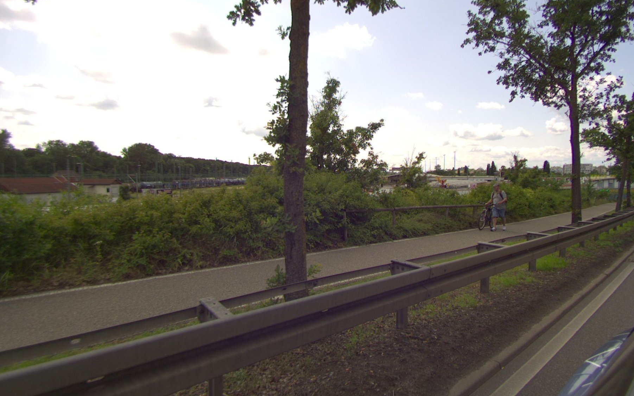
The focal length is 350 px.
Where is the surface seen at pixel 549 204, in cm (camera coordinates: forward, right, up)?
(1987, 1319, -35)

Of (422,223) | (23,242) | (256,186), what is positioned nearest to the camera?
(23,242)

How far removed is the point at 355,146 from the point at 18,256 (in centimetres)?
949

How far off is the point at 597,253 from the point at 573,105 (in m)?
5.83

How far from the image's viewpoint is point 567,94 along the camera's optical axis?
1114 cm

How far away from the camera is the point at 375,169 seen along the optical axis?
11396 millimetres

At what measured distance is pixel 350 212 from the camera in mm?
9069

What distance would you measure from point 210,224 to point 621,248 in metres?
9.64

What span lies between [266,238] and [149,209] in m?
2.19

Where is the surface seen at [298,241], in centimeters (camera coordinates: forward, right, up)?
(733, -39, -87)

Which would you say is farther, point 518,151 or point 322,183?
point 518,151

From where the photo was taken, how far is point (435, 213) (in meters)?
11.4

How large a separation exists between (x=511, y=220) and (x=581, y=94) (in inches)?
233

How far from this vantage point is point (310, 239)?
7455mm

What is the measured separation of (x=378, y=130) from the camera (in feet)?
40.6

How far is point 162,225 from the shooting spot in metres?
5.87

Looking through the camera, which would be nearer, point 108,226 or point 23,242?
point 23,242

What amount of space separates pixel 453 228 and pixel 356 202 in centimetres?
460

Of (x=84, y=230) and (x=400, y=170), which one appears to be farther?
(x=400, y=170)

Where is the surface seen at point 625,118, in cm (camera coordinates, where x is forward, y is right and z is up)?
(1989, 1766, 437)

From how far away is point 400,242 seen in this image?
897 centimetres

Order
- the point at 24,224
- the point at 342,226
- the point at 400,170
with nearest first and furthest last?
the point at 24,224
the point at 342,226
the point at 400,170

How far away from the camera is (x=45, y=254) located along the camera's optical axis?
477cm
